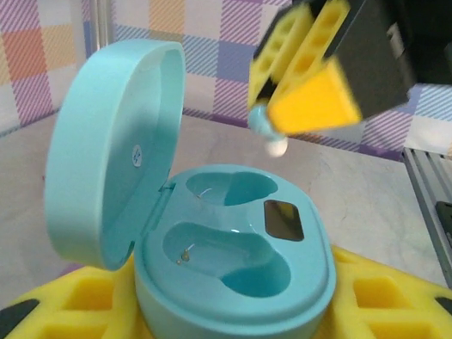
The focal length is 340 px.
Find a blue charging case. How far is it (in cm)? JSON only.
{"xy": [229, 242], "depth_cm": 7.0}
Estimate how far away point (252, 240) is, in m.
0.07
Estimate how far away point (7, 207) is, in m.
0.43
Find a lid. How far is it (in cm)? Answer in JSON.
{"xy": [112, 83], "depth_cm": 5.1}
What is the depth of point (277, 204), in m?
0.08
